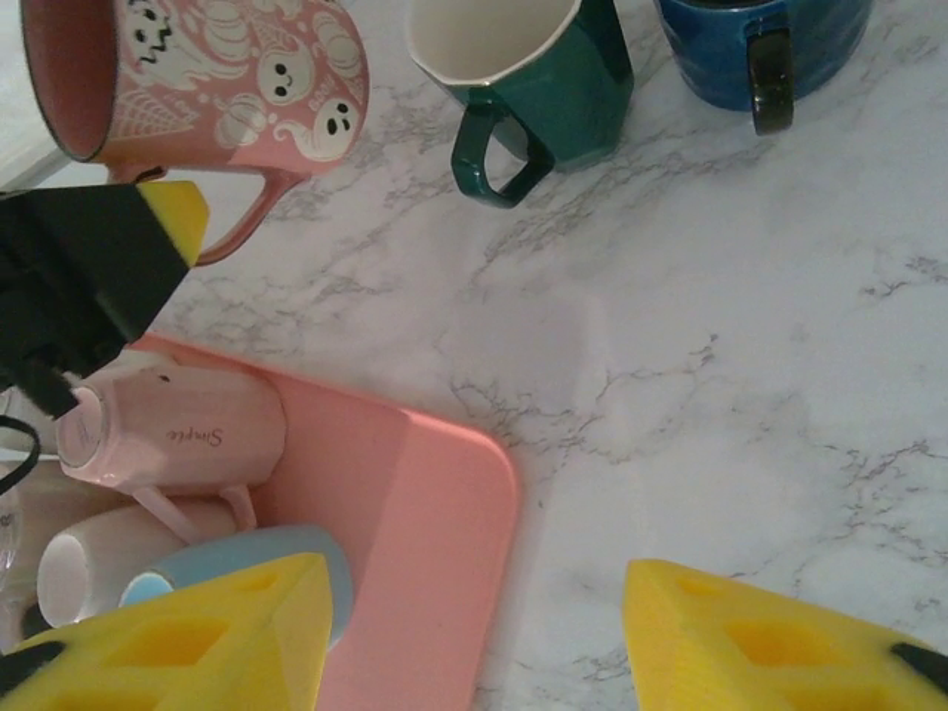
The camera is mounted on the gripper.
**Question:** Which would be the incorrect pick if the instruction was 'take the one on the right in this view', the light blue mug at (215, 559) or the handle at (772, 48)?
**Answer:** the light blue mug

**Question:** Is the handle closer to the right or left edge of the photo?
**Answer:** right

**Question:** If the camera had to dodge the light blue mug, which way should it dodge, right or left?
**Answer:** right

